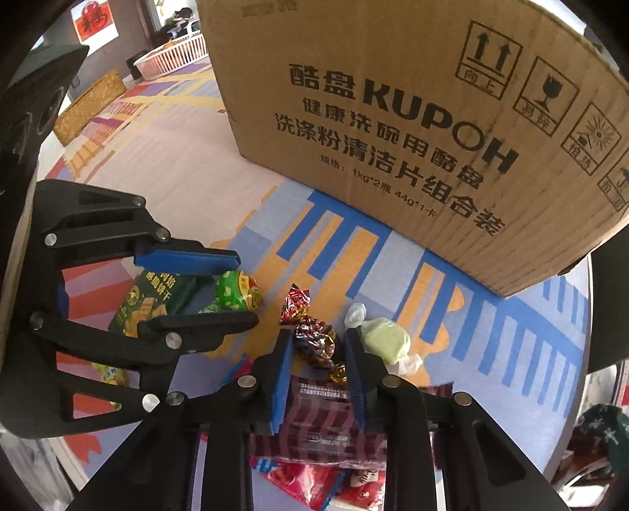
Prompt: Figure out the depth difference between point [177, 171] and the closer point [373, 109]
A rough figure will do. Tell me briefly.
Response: by 105 mm

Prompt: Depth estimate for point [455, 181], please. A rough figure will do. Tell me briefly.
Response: 89 mm.

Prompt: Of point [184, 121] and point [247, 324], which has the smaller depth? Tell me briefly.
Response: Going with point [247, 324].

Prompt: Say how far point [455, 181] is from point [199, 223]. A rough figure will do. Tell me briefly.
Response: Around 165 mm.

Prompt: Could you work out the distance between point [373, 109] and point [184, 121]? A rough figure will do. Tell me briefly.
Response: approx 270 mm

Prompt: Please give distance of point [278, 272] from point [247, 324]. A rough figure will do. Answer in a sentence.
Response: It comes to 41 mm.

